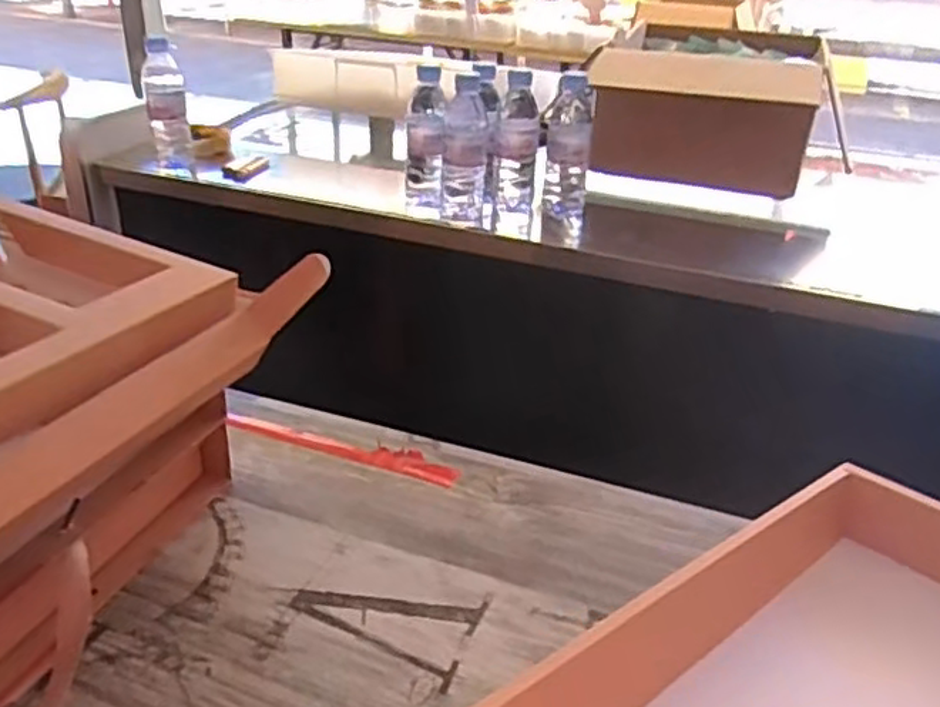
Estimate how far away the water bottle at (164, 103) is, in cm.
123.0
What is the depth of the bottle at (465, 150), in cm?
108.9
